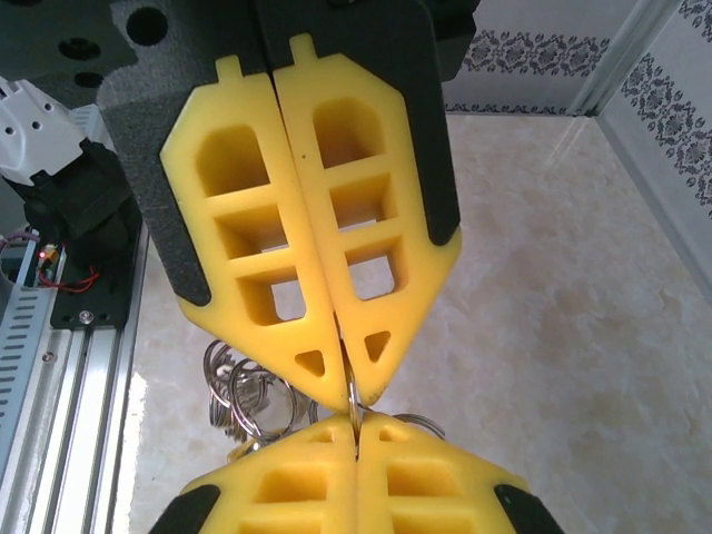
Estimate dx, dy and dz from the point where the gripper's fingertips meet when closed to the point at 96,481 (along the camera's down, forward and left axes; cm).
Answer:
(14.8, 28.5, 22.8)

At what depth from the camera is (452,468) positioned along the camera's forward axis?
6.8cm

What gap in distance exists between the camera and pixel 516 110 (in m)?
0.815

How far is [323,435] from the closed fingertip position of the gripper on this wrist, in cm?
1.5

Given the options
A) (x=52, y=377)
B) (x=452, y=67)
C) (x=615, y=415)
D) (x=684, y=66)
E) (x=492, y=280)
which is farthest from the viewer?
(x=684, y=66)

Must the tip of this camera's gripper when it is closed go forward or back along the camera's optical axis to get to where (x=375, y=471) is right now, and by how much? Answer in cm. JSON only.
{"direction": "back", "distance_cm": 2.6}

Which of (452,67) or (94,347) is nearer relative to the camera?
(452,67)

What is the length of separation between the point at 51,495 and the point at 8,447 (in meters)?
0.061

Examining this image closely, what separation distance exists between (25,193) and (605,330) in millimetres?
622

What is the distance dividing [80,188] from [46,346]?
0.561ft

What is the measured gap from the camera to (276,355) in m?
0.079

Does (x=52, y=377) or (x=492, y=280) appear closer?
(x=52, y=377)

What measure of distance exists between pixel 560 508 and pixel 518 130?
55.3cm

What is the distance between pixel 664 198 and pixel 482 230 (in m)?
0.323

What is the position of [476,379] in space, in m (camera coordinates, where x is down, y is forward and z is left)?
(0.117, 0.473, -0.130)

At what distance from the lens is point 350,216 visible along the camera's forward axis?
89 millimetres

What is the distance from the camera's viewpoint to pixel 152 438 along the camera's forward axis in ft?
1.316

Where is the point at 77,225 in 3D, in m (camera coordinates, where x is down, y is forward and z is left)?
(-0.041, 0.383, 0.246)

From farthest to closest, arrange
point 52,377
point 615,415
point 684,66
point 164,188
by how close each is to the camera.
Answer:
1. point 684,66
2. point 615,415
3. point 52,377
4. point 164,188

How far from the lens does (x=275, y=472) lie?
70 mm

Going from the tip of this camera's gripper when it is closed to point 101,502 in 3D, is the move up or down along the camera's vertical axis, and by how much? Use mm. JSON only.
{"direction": "down", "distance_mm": 162}

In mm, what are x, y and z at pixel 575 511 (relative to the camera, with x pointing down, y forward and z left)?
(230, 415, -210)

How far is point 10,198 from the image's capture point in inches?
20.37

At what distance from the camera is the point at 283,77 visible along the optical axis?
0.219ft

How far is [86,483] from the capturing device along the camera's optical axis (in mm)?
376

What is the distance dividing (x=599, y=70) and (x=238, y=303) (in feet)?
2.905

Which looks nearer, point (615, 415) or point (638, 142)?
point (615, 415)
